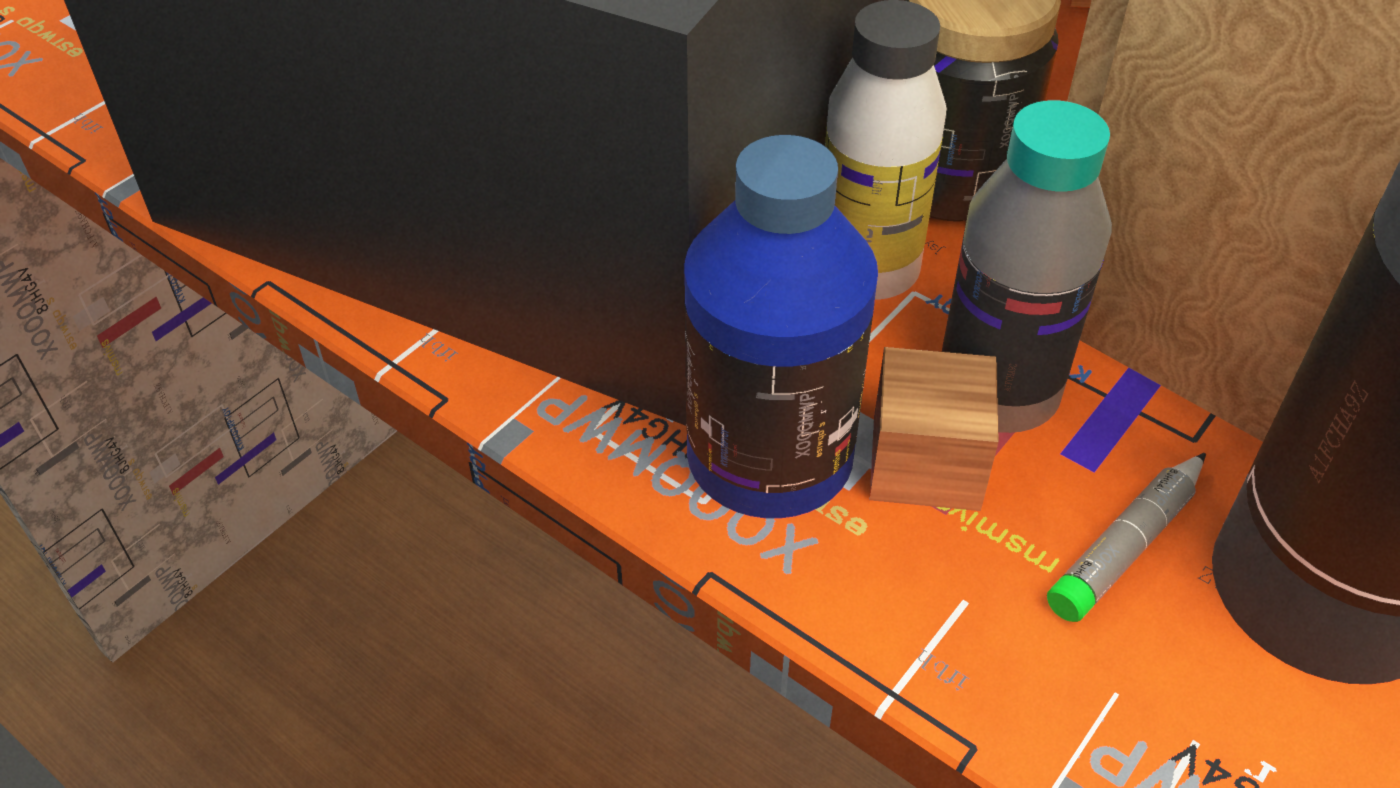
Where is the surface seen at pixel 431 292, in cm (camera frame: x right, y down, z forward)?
(-10.4, -3.9, 52.3)

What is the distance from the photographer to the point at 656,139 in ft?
1.35

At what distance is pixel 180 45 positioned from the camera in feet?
1.60

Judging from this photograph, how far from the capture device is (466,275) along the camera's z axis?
50.5 cm

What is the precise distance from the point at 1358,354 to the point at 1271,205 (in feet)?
0.31

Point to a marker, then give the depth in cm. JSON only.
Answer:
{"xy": [1124, 541], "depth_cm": 45.4}

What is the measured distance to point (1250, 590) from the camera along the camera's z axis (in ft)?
1.43

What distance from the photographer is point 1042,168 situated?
1.391ft

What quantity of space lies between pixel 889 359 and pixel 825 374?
0.184 ft

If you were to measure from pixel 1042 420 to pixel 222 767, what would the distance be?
107.2 cm

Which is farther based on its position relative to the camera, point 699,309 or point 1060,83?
point 1060,83

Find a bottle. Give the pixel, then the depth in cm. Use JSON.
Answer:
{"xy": [889, 136], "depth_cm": 49.0}

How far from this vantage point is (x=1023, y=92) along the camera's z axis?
1.740 feet

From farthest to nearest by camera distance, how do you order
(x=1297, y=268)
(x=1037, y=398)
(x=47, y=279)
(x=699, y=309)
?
1. (x=47, y=279)
2. (x=1037, y=398)
3. (x=1297, y=268)
4. (x=699, y=309)

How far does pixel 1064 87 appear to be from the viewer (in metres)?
0.65

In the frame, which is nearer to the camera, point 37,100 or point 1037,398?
point 1037,398

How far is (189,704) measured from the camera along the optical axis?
1368 mm

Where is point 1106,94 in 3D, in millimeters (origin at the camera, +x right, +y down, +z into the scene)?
(138, -102, 460)

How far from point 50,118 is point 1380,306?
56.5 cm
